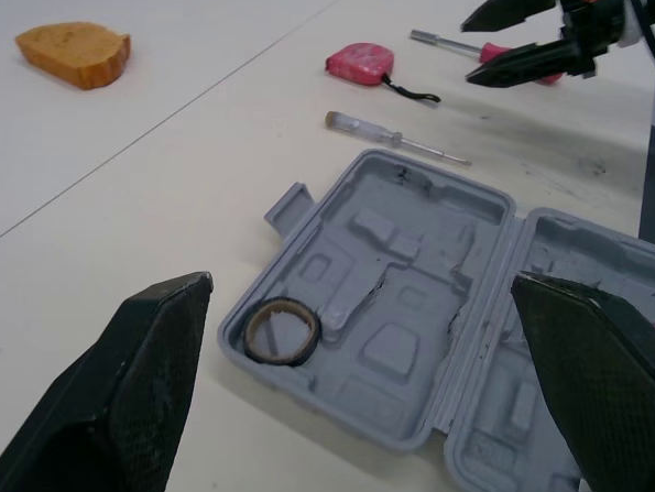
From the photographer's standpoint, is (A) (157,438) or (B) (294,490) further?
(B) (294,490)

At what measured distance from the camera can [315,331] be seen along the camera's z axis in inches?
9.31

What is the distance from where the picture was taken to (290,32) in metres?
0.51

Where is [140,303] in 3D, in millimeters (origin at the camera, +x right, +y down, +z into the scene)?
(-32, 10, 74)

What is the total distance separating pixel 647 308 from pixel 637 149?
19.0 cm

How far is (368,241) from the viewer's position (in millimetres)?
287

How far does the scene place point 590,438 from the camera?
0.239 ft

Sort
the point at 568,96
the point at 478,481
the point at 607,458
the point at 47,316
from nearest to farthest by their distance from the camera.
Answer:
1. the point at 607,458
2. the point at 478,481
3. the point at 47,316
4. the point at 568,96

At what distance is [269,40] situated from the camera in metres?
0.49

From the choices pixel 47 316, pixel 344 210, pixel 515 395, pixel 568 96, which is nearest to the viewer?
pixel 515 395

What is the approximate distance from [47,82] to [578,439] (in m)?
0.51

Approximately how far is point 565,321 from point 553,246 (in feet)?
0.75

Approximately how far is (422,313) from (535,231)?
0.10 metres

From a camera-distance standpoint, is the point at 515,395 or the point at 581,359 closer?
the point at 581,359

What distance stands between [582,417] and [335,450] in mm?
156

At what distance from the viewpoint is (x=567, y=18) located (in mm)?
292

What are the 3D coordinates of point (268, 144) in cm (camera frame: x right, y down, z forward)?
(-5.0, -8.5, 36.4)

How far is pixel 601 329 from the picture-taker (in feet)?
0.23

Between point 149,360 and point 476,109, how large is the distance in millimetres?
406

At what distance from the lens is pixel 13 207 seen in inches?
12.17

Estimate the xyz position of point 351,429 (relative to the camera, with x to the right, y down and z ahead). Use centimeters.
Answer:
(1.2, 8.8, 20.7)

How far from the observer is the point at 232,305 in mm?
259

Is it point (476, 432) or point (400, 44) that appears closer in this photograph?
point (476, 432)
